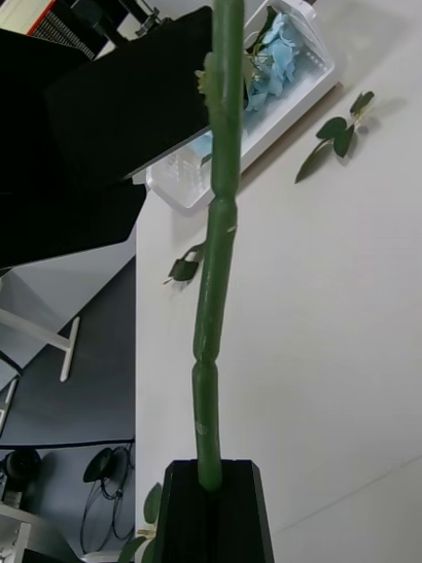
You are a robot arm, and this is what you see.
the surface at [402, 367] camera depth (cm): 33.5
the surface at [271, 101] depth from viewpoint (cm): 74.4
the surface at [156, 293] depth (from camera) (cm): 74.4
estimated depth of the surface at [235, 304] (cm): 54.9
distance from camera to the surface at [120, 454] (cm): 199.2
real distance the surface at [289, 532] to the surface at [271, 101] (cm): 68.0
